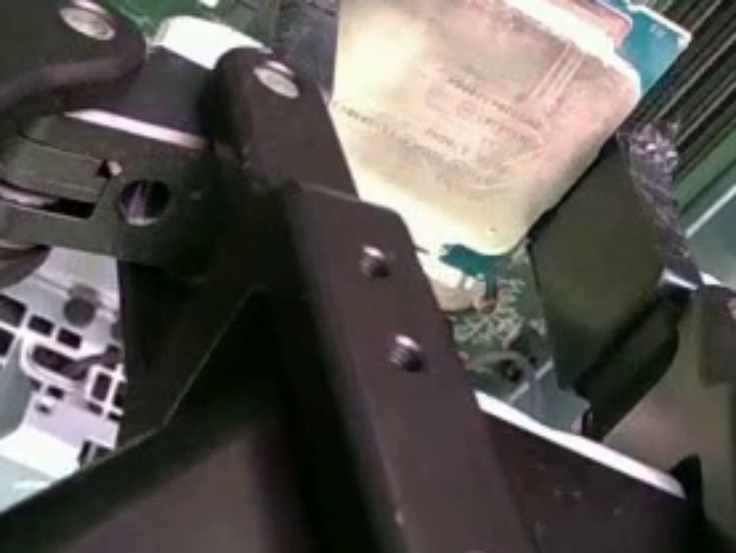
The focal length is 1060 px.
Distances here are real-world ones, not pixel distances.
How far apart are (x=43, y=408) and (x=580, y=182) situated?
6.23 inches

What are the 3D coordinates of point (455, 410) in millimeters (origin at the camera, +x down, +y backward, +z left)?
(9, -77, -6)

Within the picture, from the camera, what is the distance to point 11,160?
3.81 inches

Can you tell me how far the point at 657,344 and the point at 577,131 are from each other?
3.5cm

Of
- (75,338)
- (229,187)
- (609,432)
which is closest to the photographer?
(229,187)

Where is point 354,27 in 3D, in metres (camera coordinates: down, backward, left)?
(-0.033, -0.136, 0.002)

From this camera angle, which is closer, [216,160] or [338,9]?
[216,160]

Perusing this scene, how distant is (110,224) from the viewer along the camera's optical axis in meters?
0.104

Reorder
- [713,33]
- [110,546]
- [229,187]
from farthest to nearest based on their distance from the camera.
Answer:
[713,33], [229,187], [110,546]

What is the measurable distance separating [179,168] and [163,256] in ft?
0.034

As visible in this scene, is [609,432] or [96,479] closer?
[96,479]

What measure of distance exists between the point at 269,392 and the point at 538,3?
7.6 cm

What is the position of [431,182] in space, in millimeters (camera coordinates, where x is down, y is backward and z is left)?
(-14, -151, -9)

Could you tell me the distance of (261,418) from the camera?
77 millimetres

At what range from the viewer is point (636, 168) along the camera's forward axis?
0.143 metres

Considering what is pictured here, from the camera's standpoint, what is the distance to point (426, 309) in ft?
0.279

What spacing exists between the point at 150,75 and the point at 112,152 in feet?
0.043

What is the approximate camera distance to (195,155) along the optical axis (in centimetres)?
10.3

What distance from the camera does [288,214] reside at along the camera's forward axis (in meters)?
0.087

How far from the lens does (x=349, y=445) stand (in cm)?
7.0

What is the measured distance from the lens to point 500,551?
0.222 ft

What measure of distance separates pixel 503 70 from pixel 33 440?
0.163m
